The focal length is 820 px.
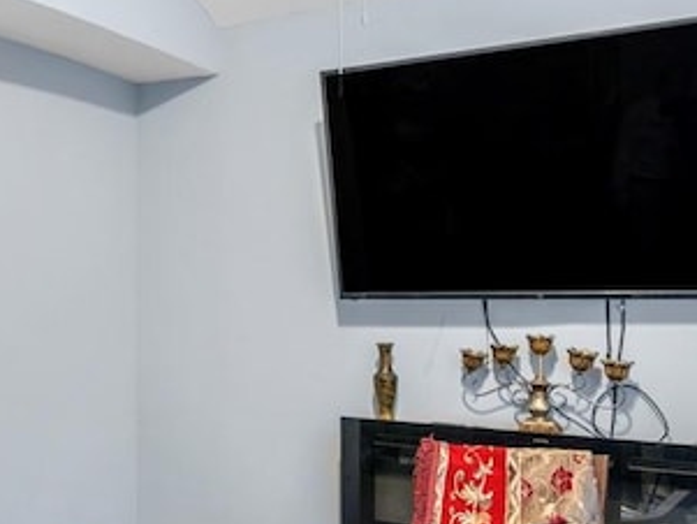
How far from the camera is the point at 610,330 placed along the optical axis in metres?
2.56

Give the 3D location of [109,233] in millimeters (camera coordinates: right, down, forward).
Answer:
(-931, -111, 3125)

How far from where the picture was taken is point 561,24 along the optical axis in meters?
2.64

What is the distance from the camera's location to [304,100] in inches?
117

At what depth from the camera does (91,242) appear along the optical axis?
303cm

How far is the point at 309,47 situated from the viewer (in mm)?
2952

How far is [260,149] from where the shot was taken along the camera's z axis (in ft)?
9.97

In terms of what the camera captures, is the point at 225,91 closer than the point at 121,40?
No

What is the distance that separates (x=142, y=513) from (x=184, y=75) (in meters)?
1.74

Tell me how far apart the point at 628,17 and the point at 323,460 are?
1739 mm

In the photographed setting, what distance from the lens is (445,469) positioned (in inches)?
91.2

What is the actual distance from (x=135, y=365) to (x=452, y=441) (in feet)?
4.52

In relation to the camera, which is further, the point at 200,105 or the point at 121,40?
the point at 200,105

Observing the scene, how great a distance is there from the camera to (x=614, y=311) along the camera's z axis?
8.37 feet

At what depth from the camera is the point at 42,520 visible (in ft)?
9.13

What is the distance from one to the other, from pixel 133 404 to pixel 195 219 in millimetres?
792

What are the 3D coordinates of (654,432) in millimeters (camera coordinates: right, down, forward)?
(883, 501, 2488)

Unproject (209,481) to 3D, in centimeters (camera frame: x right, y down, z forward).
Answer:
(-54, 84, 311)

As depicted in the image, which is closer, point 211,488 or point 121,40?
point 121,40

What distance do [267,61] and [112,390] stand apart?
4.54 feet

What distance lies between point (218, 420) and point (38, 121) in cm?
128
